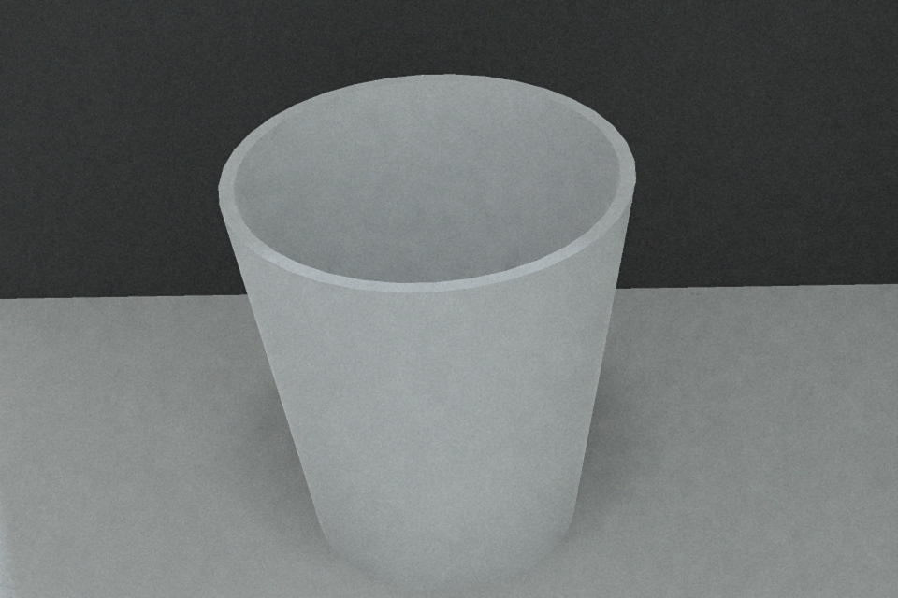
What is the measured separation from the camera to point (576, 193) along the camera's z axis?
391 mm

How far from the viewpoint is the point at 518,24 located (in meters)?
0.439

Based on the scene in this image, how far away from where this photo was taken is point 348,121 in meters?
0.398

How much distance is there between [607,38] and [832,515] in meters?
0.125

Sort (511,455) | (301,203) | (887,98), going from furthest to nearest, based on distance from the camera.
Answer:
(887,98)
(301,203)
(511,455)

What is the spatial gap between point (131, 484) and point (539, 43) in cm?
14.3

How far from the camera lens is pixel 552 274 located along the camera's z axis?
0.340 m

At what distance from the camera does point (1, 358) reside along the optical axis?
47.0 cm

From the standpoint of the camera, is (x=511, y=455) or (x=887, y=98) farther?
(x=887, y=98)

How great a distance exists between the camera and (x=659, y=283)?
48.1 centimetres

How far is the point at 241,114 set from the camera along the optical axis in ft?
1.497

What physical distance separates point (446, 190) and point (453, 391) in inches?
2.85

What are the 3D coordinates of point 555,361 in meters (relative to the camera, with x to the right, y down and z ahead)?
(0.021, 0.012, 0.357)

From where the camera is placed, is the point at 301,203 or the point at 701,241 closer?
the point at 301,203

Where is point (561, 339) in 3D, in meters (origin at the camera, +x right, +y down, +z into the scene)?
(0.022, 0.008, 0.355)

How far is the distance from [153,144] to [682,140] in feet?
0.436

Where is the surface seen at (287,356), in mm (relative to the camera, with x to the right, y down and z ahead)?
(-32, 11, 362)

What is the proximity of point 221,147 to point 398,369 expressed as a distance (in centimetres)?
13.5

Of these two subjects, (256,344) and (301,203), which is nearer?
(301,203)

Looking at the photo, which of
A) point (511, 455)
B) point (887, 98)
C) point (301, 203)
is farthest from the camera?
point (887, 98)

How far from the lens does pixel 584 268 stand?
346mm

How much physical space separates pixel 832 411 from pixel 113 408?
175 mm

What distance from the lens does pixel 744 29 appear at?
0.438 meters
